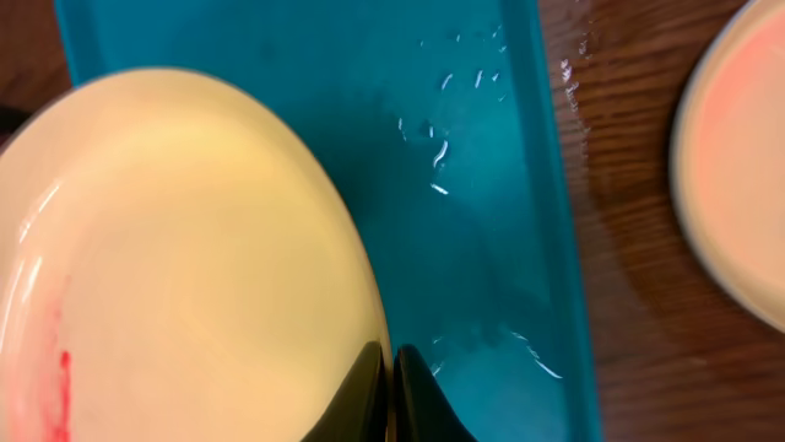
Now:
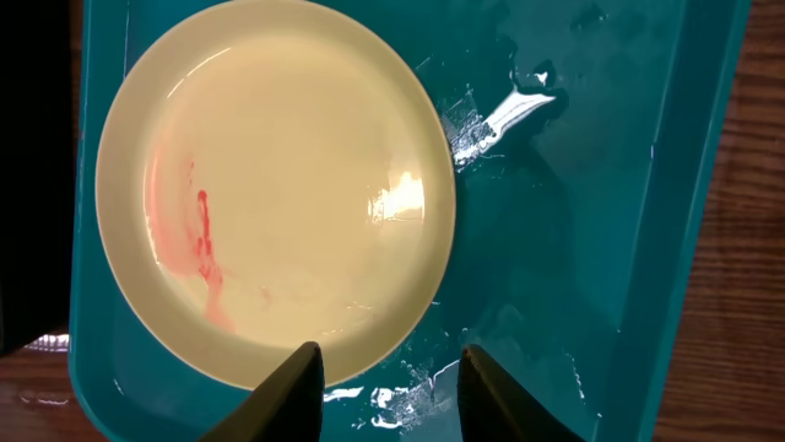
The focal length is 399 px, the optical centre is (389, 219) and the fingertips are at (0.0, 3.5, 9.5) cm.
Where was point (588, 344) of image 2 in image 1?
[531, 324]
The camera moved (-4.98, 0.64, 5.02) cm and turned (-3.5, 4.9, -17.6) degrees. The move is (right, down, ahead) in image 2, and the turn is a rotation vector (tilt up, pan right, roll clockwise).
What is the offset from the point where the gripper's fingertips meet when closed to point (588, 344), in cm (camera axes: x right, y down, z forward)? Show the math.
Same point in image 1: (531, 324)
Lens distortion: small
With the camera's turn undone = (531, 324) rotated by (3.5, -4.9, 17.6) degrees = (459, 328)
Disparity in x = 459 - 588 = -129 px
Pixels from centre = 459 - 389 = 70 px
Depth = (focal length · move right - pixels from centre · move ahead) / disparity = (399 · (-4.98) - 70 · 5.02) / (-129) = (-1987.02 - 351.4) / (-129) = -2338.42 / (-129) = 18.1 cm
Right of the camera = (x - centre x) · depth / focal length = (588 - 389) · 18.1 / 399 = 9.0 cm
Down from the camera = (y - centre y) · depth / focal length = (344 - 219) · 18.1 / 399 = 5.7 cm
From the fingertips = (right, down, depth) - fingertips = (9.0, 5.7, 18.1) - (0.0, 3.5, 9.5) = (9.0, 2.2, 8.6) cm
Between the fingers? no
